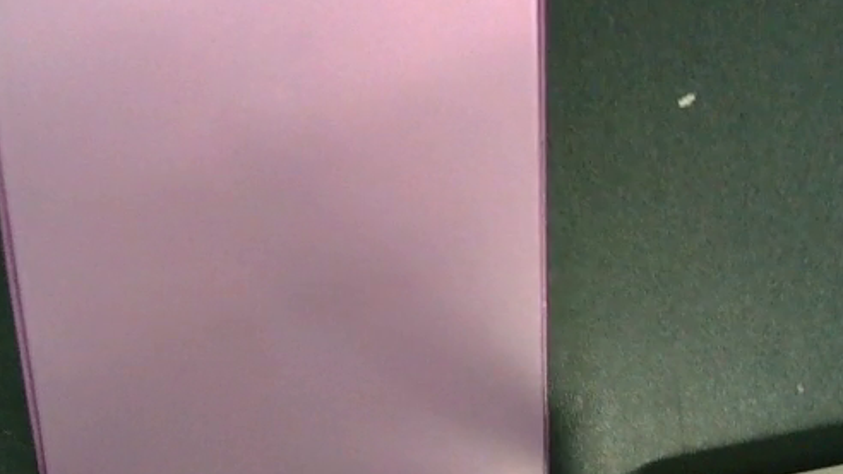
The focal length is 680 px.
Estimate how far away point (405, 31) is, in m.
0.085
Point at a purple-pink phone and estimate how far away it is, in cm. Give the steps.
Position in the image: (264, 93)
Edges: (11, 276), (544, 268)
Span in the image = √((544 − 11)² + (276 − 268)²) = 533 px
True span ≈ 7.0 cm
Depth = focal length × true span / span in the image = 680 × 7.0 / 533 = 8.9 cm
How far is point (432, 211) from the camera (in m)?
0.089
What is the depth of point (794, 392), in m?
0.111
